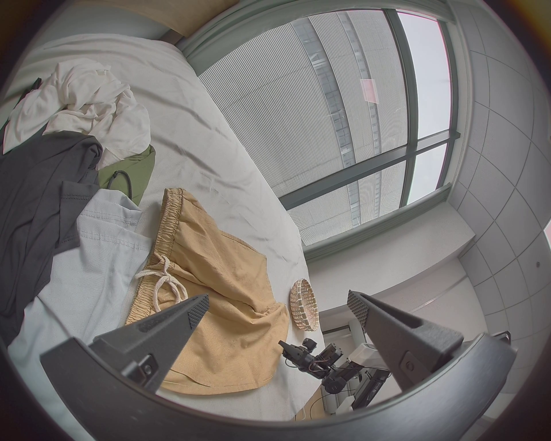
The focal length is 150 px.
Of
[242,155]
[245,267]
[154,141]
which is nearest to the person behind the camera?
[154,141]

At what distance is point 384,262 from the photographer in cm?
174.8

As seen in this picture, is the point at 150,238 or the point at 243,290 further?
the point at 243,290

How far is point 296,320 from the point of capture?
593mm

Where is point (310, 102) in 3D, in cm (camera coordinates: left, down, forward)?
(-28.3, -92.3, 95.9)

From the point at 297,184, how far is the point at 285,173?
0.632ft

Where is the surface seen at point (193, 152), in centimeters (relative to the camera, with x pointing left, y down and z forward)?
(26.0, -21.8, 41.4)

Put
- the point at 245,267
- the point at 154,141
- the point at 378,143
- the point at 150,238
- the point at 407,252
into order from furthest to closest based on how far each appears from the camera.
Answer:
the point at 407,252 → the point at 378,143 → the point at 245,267 → the point at 154,141 → the point at 150,238

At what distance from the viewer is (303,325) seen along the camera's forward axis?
1.906ft

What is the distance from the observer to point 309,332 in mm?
721

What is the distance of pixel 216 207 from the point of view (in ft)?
1.451

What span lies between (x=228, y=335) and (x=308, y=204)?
4.896 feet

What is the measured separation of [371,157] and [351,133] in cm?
39.6

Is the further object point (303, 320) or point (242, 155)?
point (242, 155)

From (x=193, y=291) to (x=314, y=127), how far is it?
4.451 ft

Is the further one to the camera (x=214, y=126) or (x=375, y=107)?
(x=375, y=107)

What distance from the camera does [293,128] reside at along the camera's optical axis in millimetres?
1105

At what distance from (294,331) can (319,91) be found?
1546 millimetres

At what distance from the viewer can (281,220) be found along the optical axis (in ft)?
3.766

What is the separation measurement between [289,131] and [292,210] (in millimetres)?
825

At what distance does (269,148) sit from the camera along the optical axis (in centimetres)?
120.4

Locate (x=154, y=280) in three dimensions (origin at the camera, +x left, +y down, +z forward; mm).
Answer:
(185, 91, 179)

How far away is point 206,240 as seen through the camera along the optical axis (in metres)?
0.269
